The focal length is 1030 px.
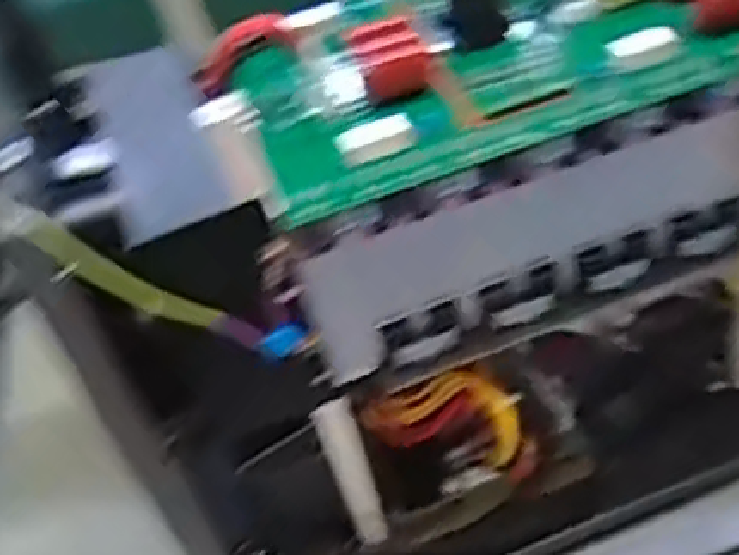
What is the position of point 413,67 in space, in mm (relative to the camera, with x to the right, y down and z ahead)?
(18, -83, 408)

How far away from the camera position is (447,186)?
391mm

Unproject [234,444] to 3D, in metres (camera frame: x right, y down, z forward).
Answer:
(-0.055, 0.070, 0.442)

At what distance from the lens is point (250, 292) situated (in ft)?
1.252

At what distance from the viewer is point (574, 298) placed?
0.457 meters

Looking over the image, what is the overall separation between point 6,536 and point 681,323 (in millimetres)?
396

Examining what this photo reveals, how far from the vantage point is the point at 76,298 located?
0.339m

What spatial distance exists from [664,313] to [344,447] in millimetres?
186

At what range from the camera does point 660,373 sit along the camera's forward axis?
0.549 meters

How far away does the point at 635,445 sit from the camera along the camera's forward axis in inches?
22.34

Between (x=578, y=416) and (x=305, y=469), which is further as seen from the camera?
(x=578, y=416)

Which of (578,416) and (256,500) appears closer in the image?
(256,500)

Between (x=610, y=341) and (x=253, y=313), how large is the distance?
23.8 centimetres

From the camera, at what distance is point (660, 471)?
569mm

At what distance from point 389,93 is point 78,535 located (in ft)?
1.073

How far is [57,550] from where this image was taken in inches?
23.24

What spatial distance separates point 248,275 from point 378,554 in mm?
214

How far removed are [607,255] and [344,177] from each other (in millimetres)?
140

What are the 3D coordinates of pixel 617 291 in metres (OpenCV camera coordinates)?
(0.113, 0.006, 0.458)

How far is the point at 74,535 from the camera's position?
23.32 inches
